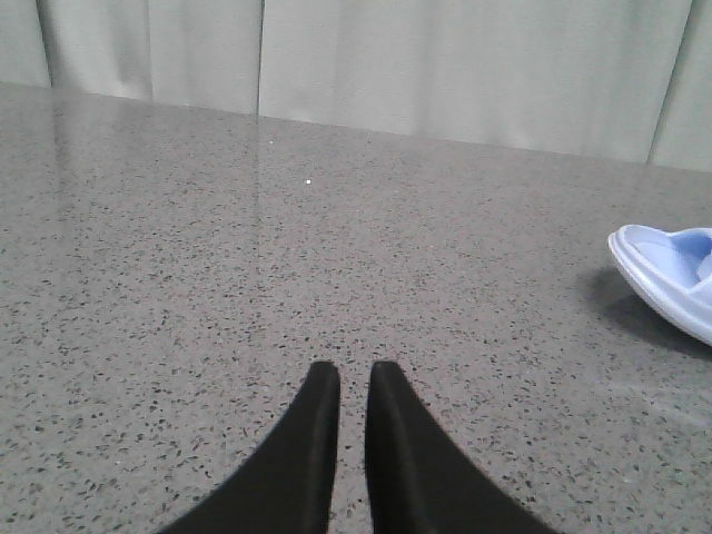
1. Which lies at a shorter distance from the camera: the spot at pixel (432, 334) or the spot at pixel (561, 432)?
The spot at pixel (561, 432), by the look of it.
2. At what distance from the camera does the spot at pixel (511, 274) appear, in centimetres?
33.8 centimetres.
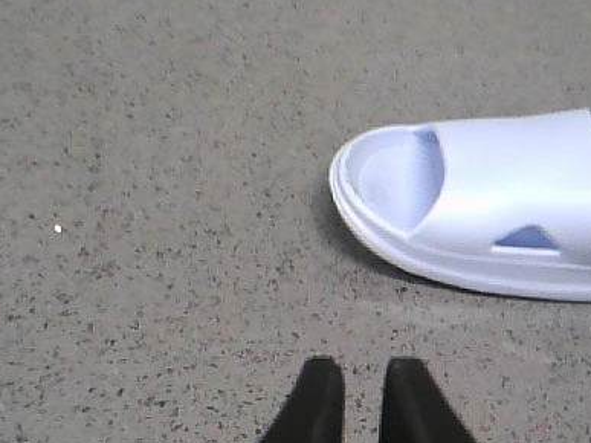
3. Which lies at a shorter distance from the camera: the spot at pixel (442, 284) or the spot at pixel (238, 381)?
The spot at pixel (238, 381), by the look of it.
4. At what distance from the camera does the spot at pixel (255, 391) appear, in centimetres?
29.2 centimetres.
